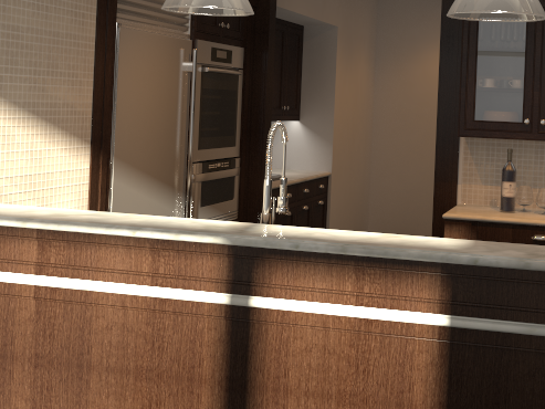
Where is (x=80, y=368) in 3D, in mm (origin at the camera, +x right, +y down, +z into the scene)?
(-617, 524, 3285)

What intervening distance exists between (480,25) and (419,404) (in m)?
3.31

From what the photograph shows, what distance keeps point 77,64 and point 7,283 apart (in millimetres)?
1331

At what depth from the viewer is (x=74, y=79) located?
432 centimetres

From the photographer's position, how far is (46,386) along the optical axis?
3.33 m

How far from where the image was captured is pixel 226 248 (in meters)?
3.08

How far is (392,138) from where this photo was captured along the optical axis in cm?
979

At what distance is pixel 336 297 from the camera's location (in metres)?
2.98

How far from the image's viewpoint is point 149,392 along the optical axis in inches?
127

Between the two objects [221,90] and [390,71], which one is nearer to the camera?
[221,90]

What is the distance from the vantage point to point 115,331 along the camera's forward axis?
10.6ft

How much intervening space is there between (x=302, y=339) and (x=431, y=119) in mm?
6900

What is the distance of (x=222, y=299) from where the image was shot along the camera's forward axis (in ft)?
10.1

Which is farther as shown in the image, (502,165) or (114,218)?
(502,165)

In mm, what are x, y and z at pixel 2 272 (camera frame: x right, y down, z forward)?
(-886, 218, 3332)

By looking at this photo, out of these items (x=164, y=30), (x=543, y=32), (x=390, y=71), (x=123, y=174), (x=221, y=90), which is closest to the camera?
(x=123, y=174)

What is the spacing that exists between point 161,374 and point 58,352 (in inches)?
14.6

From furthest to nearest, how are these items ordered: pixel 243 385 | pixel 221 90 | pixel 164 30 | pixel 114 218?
pixel 221 90 > pixel 164 30 > pixel 114 218 > pixel 243 385

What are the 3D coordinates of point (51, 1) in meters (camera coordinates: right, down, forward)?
(-0.92, -0.85, 4.08)

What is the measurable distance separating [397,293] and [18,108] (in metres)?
1.83

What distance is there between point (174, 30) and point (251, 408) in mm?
2764

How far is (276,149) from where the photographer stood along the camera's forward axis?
28.1ft

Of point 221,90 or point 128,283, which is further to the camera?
point 221,90
